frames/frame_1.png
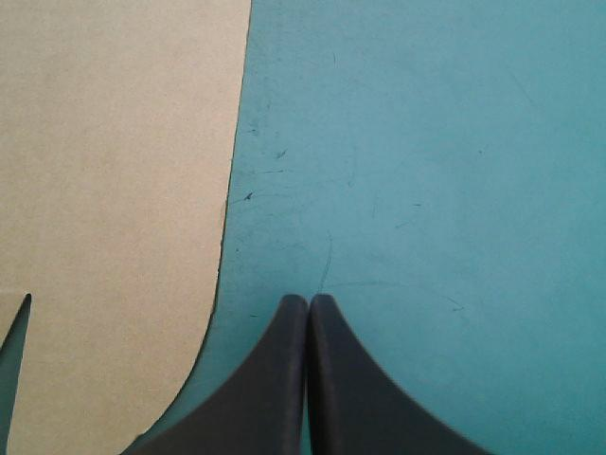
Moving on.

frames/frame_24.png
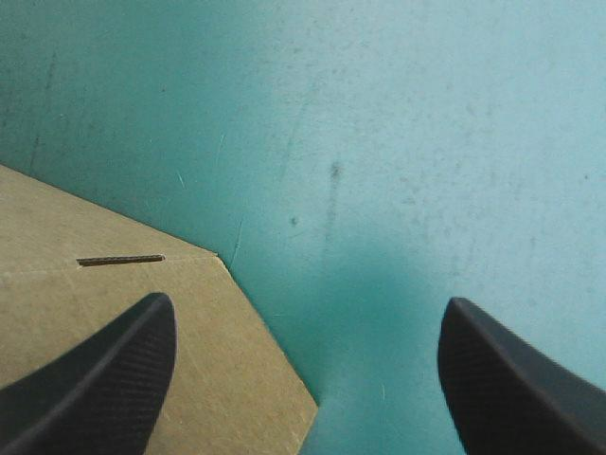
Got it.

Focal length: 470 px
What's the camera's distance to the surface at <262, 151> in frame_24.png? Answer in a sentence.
It's 28 centimeters away.
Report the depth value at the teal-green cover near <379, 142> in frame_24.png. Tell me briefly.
Somewhere near 27 centimeters.
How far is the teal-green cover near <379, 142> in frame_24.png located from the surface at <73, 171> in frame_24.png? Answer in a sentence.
It comes to 19 centimeters.
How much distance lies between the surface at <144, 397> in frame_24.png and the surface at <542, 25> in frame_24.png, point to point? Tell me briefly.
Straight line: 27 centimeters.
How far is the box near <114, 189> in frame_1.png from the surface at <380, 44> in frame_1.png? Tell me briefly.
~19 centimeters
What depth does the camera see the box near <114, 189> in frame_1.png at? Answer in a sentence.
That's 27 centimeters.
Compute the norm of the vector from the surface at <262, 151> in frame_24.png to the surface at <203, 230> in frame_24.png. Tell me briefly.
Somewhere around 6 centimeters.
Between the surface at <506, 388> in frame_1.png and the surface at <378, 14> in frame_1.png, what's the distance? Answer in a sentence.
I'd say 24 centimeters.
